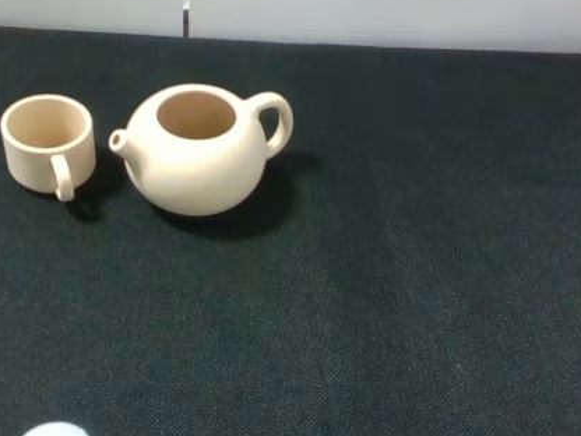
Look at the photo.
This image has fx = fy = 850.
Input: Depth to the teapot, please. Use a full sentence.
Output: In this image, the depth of the teapot is roughly 19.3 inches.
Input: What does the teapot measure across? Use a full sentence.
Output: The real-world width of the teapot is close to 3.4 inches.
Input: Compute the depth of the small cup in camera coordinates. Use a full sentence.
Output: The estimated depth of the small cup from the camera is 21.7 inches.
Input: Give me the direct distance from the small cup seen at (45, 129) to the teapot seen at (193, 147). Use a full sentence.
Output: Measured in 3D, the distance from the small cup seen at (45, 129) to the teapot seen at (193, 147) is 4.7 inches.
